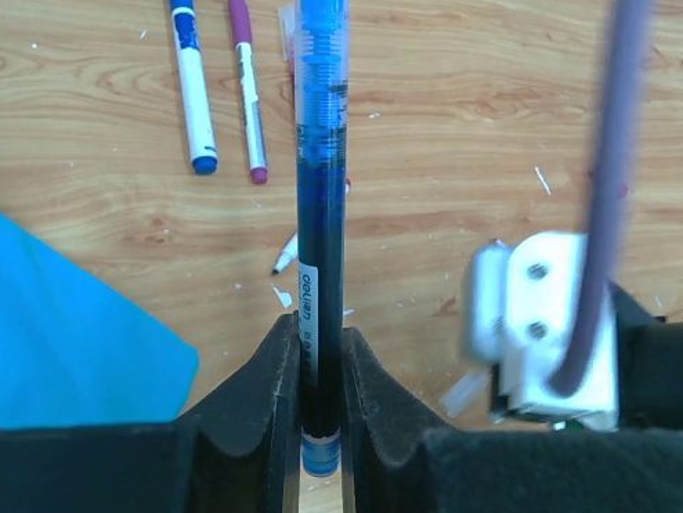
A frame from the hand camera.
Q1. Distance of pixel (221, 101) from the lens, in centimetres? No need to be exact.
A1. 35

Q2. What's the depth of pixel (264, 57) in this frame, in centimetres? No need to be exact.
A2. 37

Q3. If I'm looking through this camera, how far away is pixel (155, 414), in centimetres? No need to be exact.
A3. 24

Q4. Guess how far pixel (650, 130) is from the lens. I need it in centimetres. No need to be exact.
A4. 54

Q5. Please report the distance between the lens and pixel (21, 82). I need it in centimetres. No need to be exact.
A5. 30

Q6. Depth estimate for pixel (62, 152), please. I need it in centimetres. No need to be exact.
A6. 30

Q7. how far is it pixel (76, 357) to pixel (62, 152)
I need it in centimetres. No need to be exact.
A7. 12

